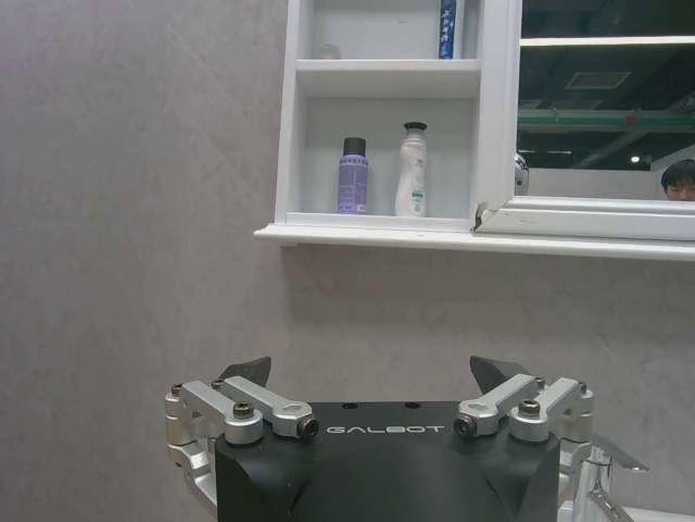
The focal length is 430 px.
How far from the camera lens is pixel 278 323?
700 millimetres

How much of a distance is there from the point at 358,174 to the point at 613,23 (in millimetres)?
403

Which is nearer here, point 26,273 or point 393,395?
point 393,395

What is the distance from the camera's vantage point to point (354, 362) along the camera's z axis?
0.682m

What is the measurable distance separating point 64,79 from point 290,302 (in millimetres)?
587

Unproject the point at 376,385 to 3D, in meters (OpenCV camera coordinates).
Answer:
(0.041, 0.189, 0.676)

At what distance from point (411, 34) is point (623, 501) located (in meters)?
0.790

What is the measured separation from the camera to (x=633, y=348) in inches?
24.76

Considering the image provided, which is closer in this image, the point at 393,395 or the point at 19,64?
the point at 393,395

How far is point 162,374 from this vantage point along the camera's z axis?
726 millimetres

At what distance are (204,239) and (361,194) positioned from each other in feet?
0.944

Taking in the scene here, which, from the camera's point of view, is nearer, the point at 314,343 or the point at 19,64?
the point at 314,343

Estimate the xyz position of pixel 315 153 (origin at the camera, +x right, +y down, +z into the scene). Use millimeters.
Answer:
(-57, -185, 693)

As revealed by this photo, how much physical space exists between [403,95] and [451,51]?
0.093 m

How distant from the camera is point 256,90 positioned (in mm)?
716

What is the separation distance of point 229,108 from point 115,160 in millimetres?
228

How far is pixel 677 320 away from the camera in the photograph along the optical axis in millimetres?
622

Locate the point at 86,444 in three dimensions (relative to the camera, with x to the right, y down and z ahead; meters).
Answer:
(-0.468, 0.314, 0.740)

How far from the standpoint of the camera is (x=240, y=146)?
0.718 meters

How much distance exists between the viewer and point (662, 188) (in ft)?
1.850

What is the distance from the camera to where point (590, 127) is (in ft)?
1.885
